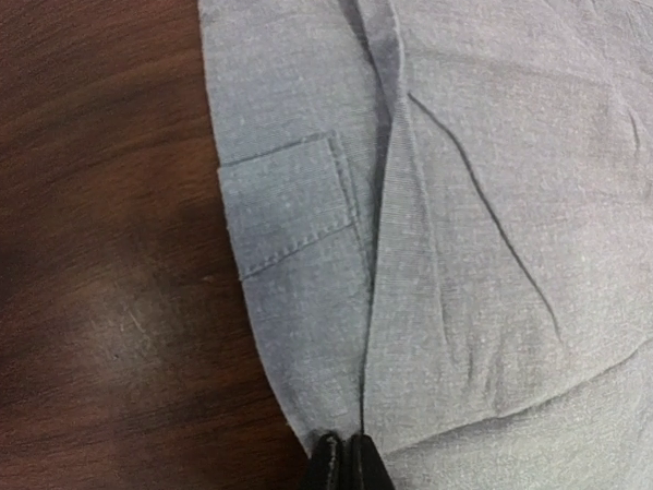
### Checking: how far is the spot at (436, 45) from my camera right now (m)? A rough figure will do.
0.10 m.

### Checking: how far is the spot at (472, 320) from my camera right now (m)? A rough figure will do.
0.09 m.

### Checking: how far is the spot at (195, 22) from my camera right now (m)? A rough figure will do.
0.10 m.

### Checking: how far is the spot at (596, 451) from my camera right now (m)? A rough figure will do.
0.09 m.

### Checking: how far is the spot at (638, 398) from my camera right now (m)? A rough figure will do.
0.10 m.

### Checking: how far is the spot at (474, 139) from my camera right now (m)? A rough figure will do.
0.10 m.

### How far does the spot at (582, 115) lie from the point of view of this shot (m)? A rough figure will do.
0.11 m.

